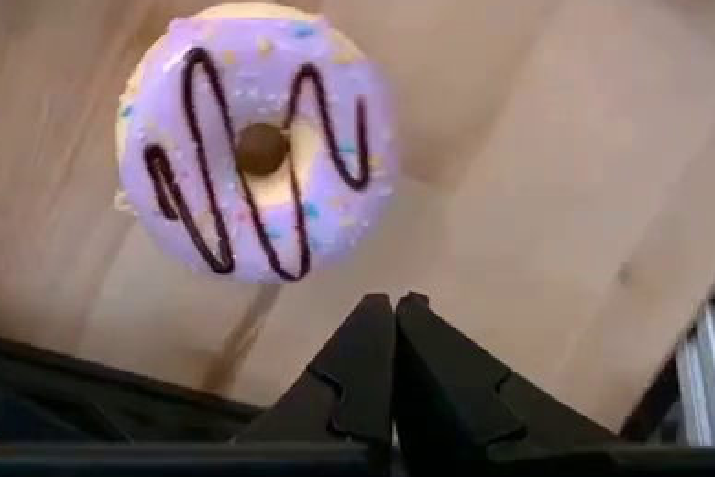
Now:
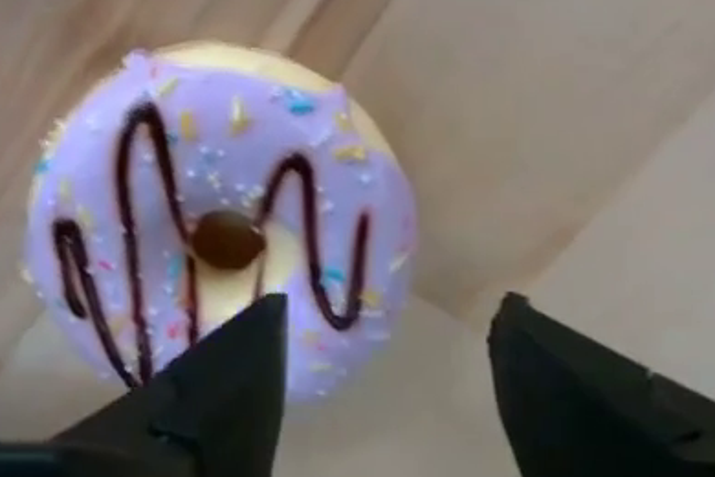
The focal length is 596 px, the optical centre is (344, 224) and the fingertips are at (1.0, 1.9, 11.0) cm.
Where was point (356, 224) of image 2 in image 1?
[356, 109]
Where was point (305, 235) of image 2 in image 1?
[322, 123]
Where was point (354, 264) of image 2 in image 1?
[359, 138]
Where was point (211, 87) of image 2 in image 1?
[240, 28]
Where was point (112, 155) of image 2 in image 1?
[180, 90]
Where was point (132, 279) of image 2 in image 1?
[206, 182]
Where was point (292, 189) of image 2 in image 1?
[308, 91]
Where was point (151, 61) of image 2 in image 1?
[191, 20]
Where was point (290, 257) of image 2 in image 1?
[313, 144]
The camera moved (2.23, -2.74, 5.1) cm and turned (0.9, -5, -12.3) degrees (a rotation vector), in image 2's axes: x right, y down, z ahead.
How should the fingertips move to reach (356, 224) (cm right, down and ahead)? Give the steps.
Same point in image 1: (356, 109)
Lens distortion: small
Without the rotation = (356, 109) rotated by (-0.9, 5, 12.3) degrees = (431, 129)
Disparity in y = 129 - 224 = -95 px
Pixels from centre = 129 - 224 = -95 px
Depth = (focal length * move down - pixels from centre * move ahead) / disparity = (596 * (-2.74) - (-95) * 5.1) / (-95) = (-1633.04 - (-484.5)) / (-95) = -1148.54 / (-95) = 12.1 cm
Right of the camera = (x - centre x) * depth / focal length = (356 - 344) * 12.1 / 596 = 0.2 cm
Down from the camera = (y - centre y) * depth / focal length = (224 - 224) * 12.1 / 596 = 0.0 cm
From the fingertips = (right, down, depth) - fingertips = (0.2, 0.0, 12.1) - (1.0, 1.9, 11.0) = (-0.8, -1.9, 1.1) cm
Between the fingers? no
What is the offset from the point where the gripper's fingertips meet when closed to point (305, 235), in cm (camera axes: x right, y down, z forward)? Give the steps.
Same point in image 1: (322, 123)
Lens distortion: small
Without the rotation = (322, 123) rotated by (-0.9, 5, 12.3) degrees = (395, 136)
Disparity in y = 136 - 235 = -99 px
Pixels from centre = 136 - 224 = -88 px
Depth = (focal length * move down - pixels from centre * move ahead) / disparity = (596 * (-2.74) - (-88) * 5.1) / (-99) = (-1633.04 - (-448.8)) / (-99) = -1184.24 / (-99) = 12.0 cm
Right of the camera = (x - centre x) * depth / focal length = (305 - 344) * 12.0 / 596 = -0.8 cm
Down from the camera = (y - centre y) * depth / focal length = (235 - 224) * 12.0 / 596 = 0.2 cm
From the fingertips = (right, down, depth) - fingertips = (-0.8, 0.2, 12.0) - (1.0, 1.9, 11.0) = (-1.8, -1.7, 1.0) cm
Between the fingers? maybe
